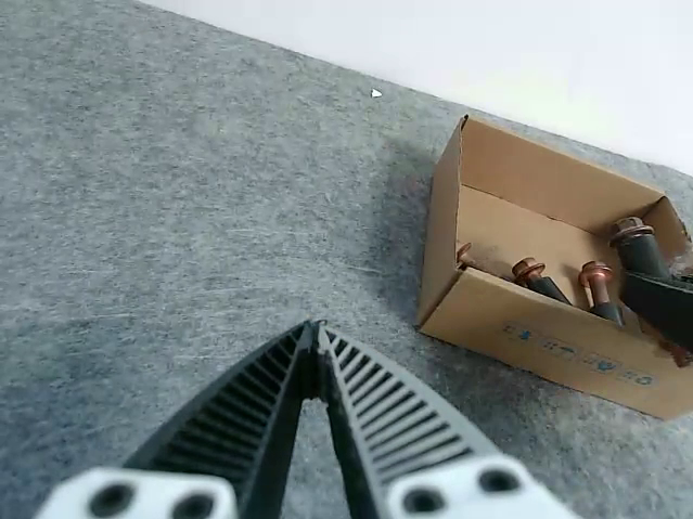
In this image, the depth of the cardboard box at column 493, row 314 is roughly 232 millimetres.
The direct distance between the cardboard box at column 493, row 314 and the surface at column 450, row 362 works out to 35 millimetres.
Of the surface at column 637, row 111 and the surface at column 553, row 344, the one farther from the camera is the surface at column 637, row 111.
The z-distance from the camera to the surface at column 16, row 427 is 170 millimetres.
The surface at column 553, row 344 and the surface at column 231, row 255 sit about 166 millimetres from each other.
The distance between the camera and the surface at column 163, row 231 comes out to 246 millimetres.
